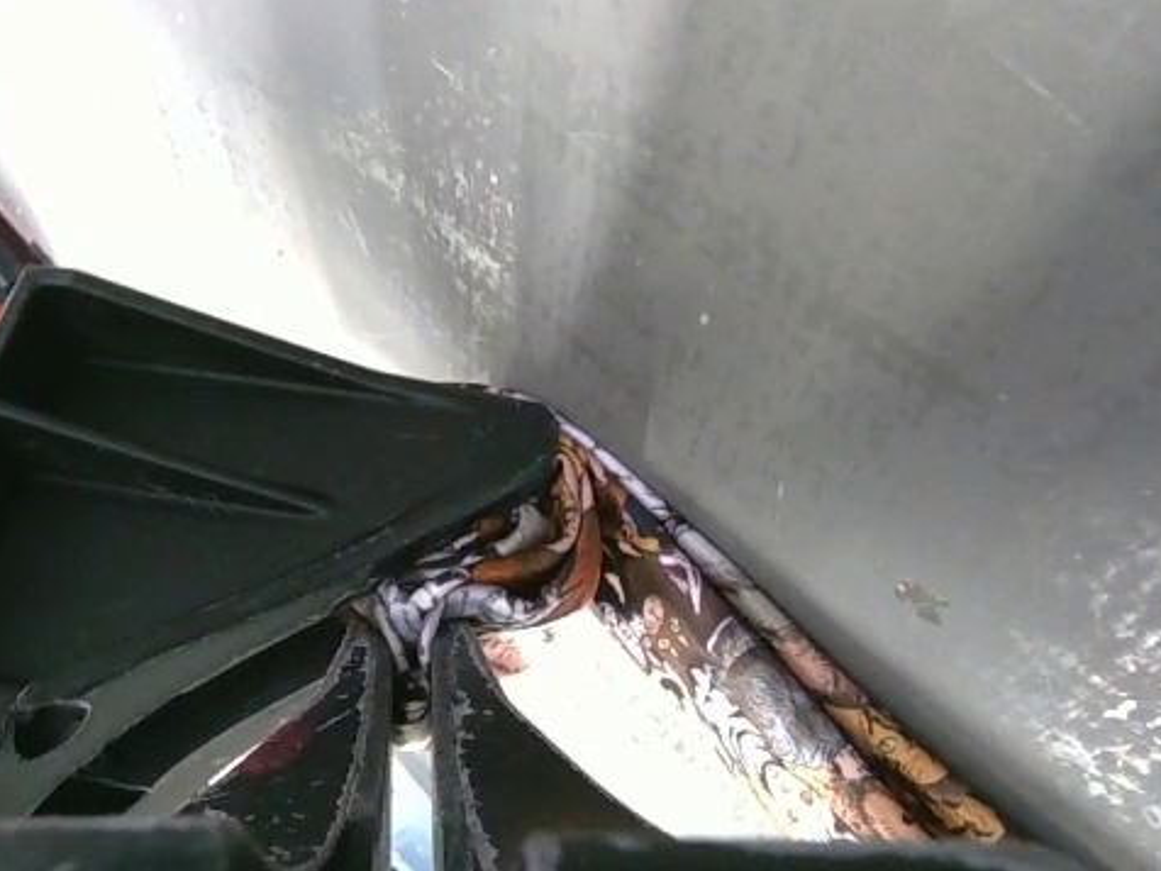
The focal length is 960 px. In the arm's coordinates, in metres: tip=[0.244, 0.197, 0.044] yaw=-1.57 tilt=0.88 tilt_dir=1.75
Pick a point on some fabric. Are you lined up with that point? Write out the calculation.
Fabric: pixel (830, 767)
Going straight down, the gripper lands at: (579, 516)
Error right in the picture ≈ 0.053 m
Error up in the picture ≈ 0.017 m, after correcting for the viewing angle (in raw pixels, the point is below the landing spot)
Picture right, in the arm's axes = (cos(yaw), sin(yaw)) = (cos(-1.57), sin(-1.57)) = (0.001, -1.000)
Picture up, in the arm's axes = (-sin(yaw), cos(yaw)) = (1.000, 0.001)
Move = error right * picture right + error up * picture up = 0.053 * (0.001, -1.000) + 0.017 * (1.000, 0.001) = (0.017, -0.053) m
Goal = tip + move = (0.244, 0.197) + (0.017, -0.053) = (0.261, 0.144) m
Distance to move = sqrt(0.017^2 + (-0.053)^2) = 0.056 m
Lined up (within 0.02 m)? 0.056 >= 0.02, so no
